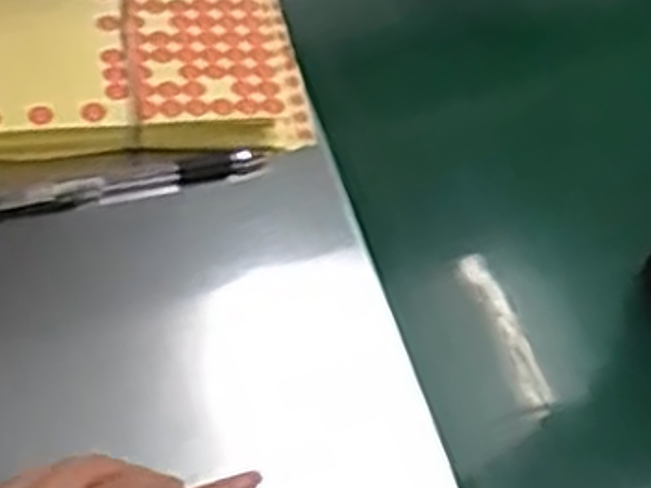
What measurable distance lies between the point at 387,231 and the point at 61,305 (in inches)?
11.77

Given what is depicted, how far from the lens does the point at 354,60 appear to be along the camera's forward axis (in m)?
0.976

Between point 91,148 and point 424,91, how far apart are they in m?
0.418

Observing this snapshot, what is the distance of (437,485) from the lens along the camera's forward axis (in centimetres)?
123.1

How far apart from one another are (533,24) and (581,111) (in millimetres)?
94

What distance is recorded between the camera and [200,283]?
1052 mm

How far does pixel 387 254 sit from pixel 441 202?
7.6cm

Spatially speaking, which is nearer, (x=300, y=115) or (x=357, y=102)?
(x=300, y=115)

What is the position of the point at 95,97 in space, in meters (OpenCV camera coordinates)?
(-0.123, -0.079, 0.633)

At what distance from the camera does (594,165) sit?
1.034 meters

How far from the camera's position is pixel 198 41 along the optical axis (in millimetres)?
693

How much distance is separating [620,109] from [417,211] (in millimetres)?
192

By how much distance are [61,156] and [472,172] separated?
1.603 ft

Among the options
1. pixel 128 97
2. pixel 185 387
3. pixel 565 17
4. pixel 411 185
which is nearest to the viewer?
pixel 128 97

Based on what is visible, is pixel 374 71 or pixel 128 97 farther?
pixel 374 71

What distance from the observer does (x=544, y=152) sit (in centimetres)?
103.0

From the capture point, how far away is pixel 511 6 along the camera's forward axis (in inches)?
36.74

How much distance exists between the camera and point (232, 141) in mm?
659

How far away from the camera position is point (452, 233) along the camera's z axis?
1.079 meters

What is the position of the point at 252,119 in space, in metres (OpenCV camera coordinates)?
(-0.040, -0.068, 0.656)

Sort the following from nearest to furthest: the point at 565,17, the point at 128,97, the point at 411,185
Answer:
the point at 128,97 < the point at 565,17 < the point at 411,185

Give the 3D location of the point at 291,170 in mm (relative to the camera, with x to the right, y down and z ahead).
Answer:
(-27, -57, 930)
